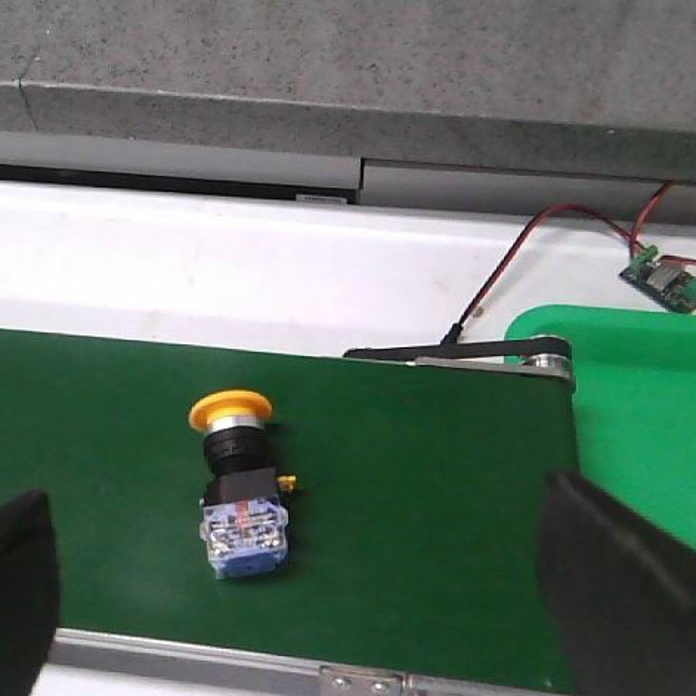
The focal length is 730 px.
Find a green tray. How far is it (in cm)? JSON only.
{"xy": [421, 464], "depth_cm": 33.9}
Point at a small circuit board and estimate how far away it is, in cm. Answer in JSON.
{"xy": [665, 281], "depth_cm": 47.5}
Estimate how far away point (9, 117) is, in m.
0.497
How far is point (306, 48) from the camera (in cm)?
49.6
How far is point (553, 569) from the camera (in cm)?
10.8
